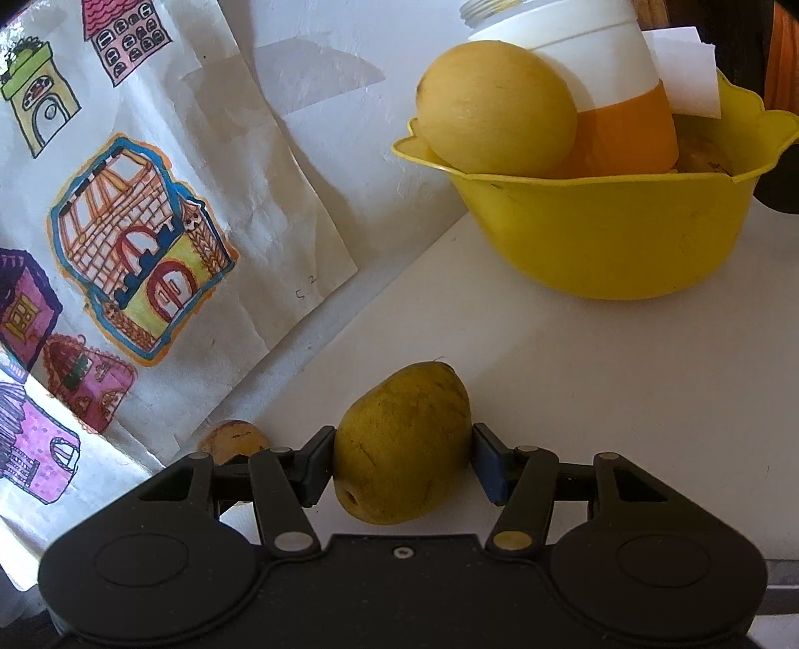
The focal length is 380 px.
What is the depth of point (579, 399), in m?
0.156
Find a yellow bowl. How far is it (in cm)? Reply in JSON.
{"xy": [614, 239], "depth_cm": 12.1}
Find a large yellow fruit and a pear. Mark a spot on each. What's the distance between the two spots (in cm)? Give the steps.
Large yellow fruit: pixel (494, 107), depth: about 9.5 cm
Pear: pixel (403, 441), depth: about 11.3 cm
Offset in the image plane: about 10.5 cm
Depth offset = 11.3 - 9.5 = 1.8 cm
Distance = sqrt(offset in the image plane^2 + depth offset^2) = sqrt(10.5^2 + 1.8^2) = 10.7 cm
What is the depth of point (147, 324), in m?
0.157
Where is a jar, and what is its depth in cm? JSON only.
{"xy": [599, 75], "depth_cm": 10.2}
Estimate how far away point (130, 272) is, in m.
0.144
